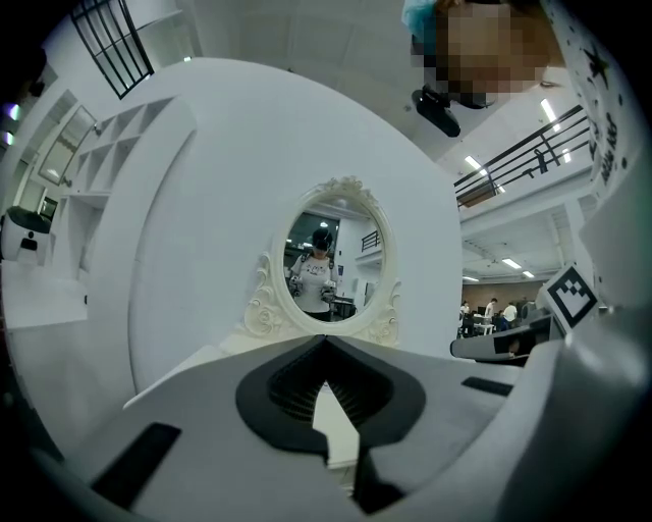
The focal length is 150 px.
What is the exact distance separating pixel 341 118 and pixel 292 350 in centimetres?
121.9

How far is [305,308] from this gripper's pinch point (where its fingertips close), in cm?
51.9

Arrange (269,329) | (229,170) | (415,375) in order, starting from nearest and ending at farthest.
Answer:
(415,375) < (269,329) < (229,170)

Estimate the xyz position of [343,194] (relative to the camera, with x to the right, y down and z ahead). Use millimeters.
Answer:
(89, -310, 675)

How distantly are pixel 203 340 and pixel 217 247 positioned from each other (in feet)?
1.30

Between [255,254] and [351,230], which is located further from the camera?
[351,230]

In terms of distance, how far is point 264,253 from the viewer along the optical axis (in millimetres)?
574

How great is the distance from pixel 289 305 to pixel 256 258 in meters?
0.23

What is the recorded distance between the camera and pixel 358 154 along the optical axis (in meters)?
0.76

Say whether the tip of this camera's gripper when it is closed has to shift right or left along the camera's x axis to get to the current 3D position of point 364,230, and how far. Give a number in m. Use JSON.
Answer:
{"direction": "right", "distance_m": 0.180}

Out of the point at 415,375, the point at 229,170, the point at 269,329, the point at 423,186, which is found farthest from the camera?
the point at 423,186

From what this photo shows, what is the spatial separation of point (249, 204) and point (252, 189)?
79mm

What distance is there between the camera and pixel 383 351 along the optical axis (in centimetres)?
7.7

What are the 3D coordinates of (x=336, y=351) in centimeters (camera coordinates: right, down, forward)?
(0.8, 5.6, 8.7)

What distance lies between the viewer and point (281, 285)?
56.7 cm

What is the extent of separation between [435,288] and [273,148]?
1.16m

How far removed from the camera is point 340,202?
0.68 m

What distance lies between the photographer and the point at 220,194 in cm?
59.7

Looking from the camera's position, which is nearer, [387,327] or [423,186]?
[387,327]

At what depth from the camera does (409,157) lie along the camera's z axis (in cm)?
87.1

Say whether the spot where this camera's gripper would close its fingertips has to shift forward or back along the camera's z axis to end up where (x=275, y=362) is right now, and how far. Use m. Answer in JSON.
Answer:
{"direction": "back", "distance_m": 0.042}

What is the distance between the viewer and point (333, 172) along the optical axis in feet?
2.32

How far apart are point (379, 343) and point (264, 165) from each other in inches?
38.67

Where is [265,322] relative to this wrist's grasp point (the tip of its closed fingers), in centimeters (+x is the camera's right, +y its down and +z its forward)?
(-23.0, 17.8, 42.5)

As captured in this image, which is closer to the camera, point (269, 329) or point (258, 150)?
point (269, 329)

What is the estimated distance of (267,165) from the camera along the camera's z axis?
65.2 cm

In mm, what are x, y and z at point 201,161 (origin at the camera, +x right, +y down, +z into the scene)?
(-650, -526, 597)
